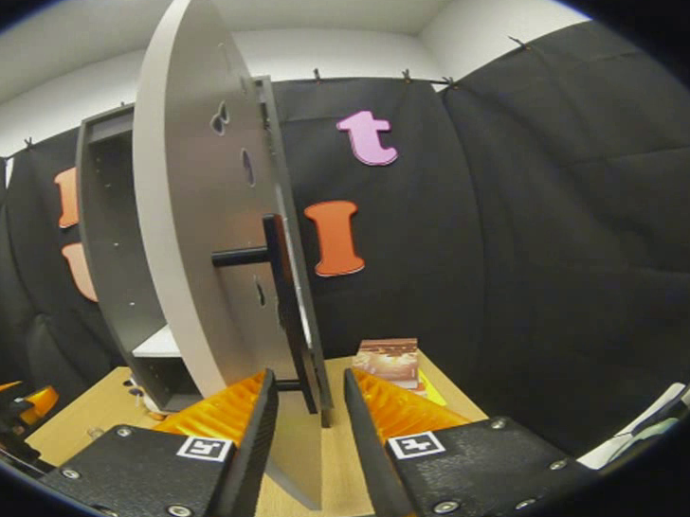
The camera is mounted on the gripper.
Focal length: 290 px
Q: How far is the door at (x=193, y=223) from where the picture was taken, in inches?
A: I'd say 4.5 in.
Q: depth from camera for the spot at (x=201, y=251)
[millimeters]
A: Its depth is about 119 mm.
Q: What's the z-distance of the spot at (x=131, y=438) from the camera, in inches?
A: The spot at (x=131, y=438) sits about 1.9 in away.
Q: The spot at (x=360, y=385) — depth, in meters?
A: 0.122 m from the camera.
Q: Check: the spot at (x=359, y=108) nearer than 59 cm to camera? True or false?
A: False
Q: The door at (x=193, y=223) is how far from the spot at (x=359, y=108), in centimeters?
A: I'd say 89.4 cm.
